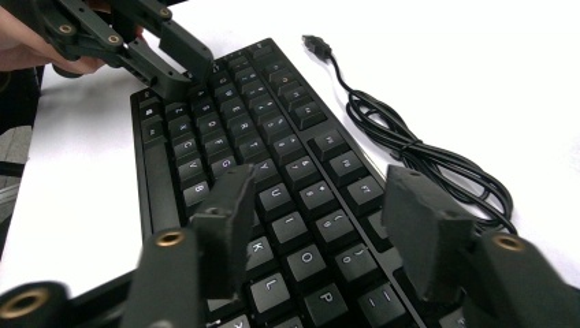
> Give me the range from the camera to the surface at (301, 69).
254 mm
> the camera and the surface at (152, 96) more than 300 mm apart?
No
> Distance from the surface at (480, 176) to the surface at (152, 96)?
228 mm
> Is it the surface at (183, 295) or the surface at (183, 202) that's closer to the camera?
The surface at (183, 295)
